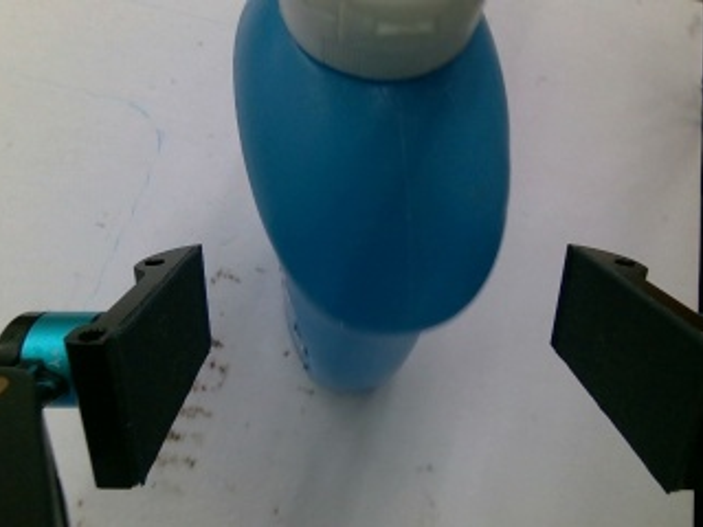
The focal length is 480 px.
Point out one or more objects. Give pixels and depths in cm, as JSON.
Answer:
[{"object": "bottle", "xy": [374, 207], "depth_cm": 8.2}]

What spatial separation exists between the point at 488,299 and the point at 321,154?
0.610 ft

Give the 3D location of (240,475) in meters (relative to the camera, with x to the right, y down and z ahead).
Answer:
(-0.050, 0.095, 0.212)

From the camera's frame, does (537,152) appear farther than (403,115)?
Yes

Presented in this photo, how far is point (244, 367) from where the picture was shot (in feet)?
0.747

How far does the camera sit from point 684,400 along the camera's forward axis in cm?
7.0

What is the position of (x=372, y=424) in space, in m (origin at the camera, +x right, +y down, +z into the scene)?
(0.010, 0.076, 0.223)

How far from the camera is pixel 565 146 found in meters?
0.283

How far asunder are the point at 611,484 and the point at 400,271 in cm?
20.3

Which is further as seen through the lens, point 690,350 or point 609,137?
point 609,137

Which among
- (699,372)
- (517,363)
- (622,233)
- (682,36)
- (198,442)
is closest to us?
(699,372)

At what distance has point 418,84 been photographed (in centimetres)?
7.9

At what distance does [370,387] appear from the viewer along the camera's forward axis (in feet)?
0.749

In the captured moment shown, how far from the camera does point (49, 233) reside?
243mm

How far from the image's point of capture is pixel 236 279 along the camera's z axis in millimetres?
242

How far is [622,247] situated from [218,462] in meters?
0.236

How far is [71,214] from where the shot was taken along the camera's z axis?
0.813 ft

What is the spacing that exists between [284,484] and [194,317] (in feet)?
0.468
